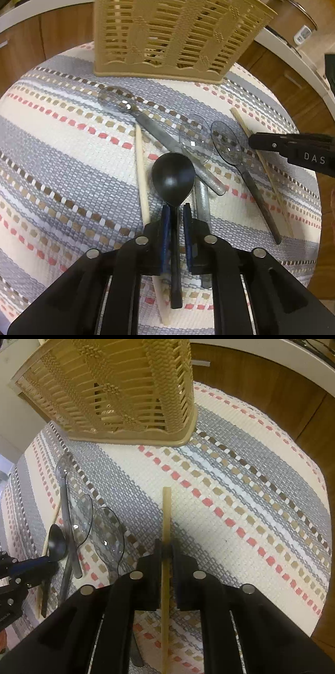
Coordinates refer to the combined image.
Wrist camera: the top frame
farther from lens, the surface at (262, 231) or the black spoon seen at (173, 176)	the surface at (262, 231)
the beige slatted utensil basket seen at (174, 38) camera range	12 cm
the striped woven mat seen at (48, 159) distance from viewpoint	12 cm
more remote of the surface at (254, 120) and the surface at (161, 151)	the surface at (254, 120)
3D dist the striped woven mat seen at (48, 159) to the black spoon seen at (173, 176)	12 cm
